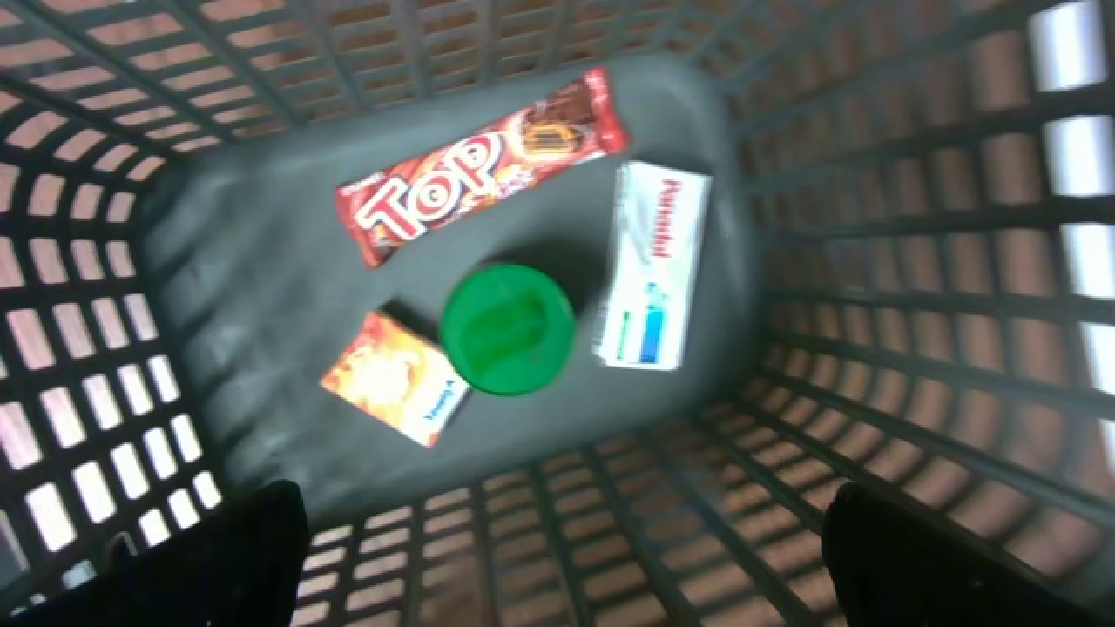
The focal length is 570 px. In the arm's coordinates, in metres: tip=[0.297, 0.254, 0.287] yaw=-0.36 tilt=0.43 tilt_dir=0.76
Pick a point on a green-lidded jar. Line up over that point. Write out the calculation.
Green-lidded jar: at (509, 321)
Going straight down, the gripper lands at: (486, 353)
Offset right in the picture ≈ 0.011 m
Offset up in the picture ≈ 0.016 m
Picture right, in the arm's axes = (cos(yaw), sin(yaw)) = (cos(-0.36), sin(-0.36)) = (0.936, -0.352)
Picture up, in the arm's axes = (-sin(yaw), cos(yaw)) = (0.352, 0.936)
Move = offset right * picture right + offset up * picture up = 0.011 * (0.936, -0.352) + 0.016 * (0.352, 0.936) = (0.016, 0.011) m
Goal = tip + move = (0.297, 0.254) + (0.016, 0.011) = (0.313, 0.265) m
Length of the move = sqrt(0.016^2 + 0.011^2) = 0.019 m
Lined up already (within 0.02 m)? 0.019 < 0.02, so yes
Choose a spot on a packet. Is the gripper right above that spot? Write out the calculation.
Packet: at (443, 185)
Going straight down, the gripper lands at: (486, 353)
Offset right in the picture ≈ -0.021 m
Offset up in the picture ≈ 0.090 m
Picture right, in the arm's axes = (cos(yaw), sin(yaw)) = (cos(-0.36), sin(-0.36)) = (0.936, -0.352)
Picture up, in the arm's axes = (-sin(yaw), cos(yaw)) = (0.352, 0.936)
Move = offset right * picture right + offset up * picture up = -0.021 * (0.936, -0.352) + 0.090 * (0.352, 0.936) = (0.012, 0.092) m
Goal = tip + move = (0.297, 0.254) + (0.012, 0.092) = (0.309, 0.346) m
Length of the move = sqrt(0.012^2 + 0.092^2) = 0.093 m
Lined up (within 0.02 m)? 0.093 >= 0.02, so no
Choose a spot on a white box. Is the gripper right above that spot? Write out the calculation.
White box: at (659, 192)
Going straight down, the gripper lands at: (486, 353)
Offset right in the picture ≈ 0.108 m
Offset up in the picture ≈ 0.090 m
Picture right, in the arm's axes = (cos(yaw), sin(yaw)) = (cos(-0.36), sin(-0.36)) = (0.936, -0.352)
Picture up, in the arm's axes = (-sin(yaw), cos(yaw)) = (0.352, 0.936)
Move = offset right * picture right + offset up * picture up = 0.108 * (0.936, -0.352) + 0.090 * (0.352, 0.936) = (0.133, 0.046) m
Goal = tip + move = (0.297, 0.254) + (0.133, 0.046) = (0.430, 0.300) m
Length of the move = sqrt(0.133^2 + 0.046^2) = 0.141 m
Lined up (within 0.02 m)? 0.141 >= 0.02, so no
